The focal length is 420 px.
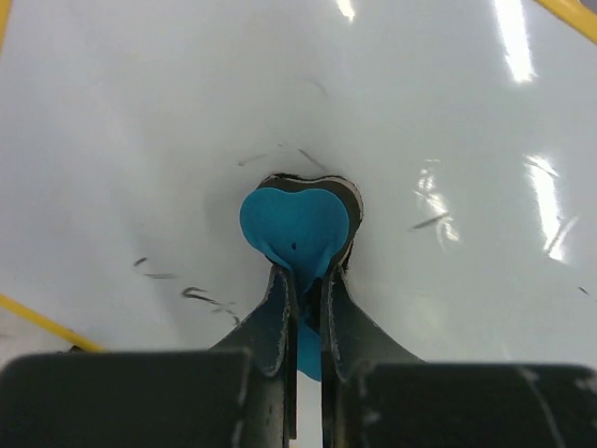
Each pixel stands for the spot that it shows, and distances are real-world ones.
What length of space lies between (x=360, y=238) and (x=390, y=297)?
0.088 feet

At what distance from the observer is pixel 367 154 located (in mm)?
145

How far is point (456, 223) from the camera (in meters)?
0.147

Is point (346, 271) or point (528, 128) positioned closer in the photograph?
point (528, 128)

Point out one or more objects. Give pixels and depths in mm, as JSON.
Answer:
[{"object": "whiteboard", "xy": [451, 94], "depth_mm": 132}]

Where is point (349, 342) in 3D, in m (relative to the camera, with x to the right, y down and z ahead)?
(0.011, 0.024, 0.086)

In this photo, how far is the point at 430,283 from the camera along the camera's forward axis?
0.513 feet

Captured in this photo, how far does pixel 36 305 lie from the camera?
0.571ft

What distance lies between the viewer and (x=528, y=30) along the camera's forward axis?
0.396 feet

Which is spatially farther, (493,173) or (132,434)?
(493,173)

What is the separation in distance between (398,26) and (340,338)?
0.315ft

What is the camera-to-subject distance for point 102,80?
148 millimetres

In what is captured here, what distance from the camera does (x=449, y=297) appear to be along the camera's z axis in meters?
0.158

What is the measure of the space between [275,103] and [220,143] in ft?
0.088

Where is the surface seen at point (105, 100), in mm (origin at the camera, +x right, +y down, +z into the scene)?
(-68, -44, 150)

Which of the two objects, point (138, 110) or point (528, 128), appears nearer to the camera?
point (528, 128)

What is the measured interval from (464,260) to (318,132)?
0.071 metres

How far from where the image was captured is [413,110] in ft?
0.448
